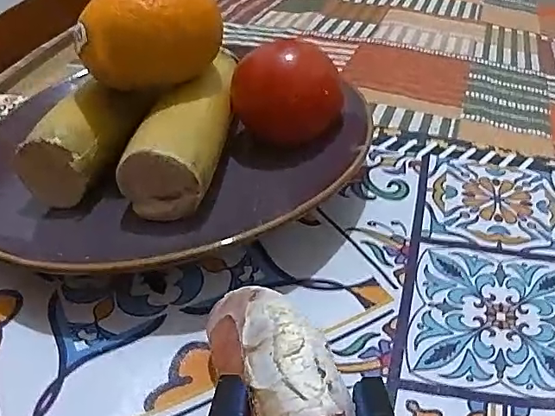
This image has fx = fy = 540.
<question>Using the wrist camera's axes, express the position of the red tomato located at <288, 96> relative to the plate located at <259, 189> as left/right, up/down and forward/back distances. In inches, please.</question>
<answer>right by 0.5; up by 1.6; forward by 0.1</answer>
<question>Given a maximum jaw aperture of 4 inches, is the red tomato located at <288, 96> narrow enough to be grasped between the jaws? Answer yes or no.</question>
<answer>yes</answer>
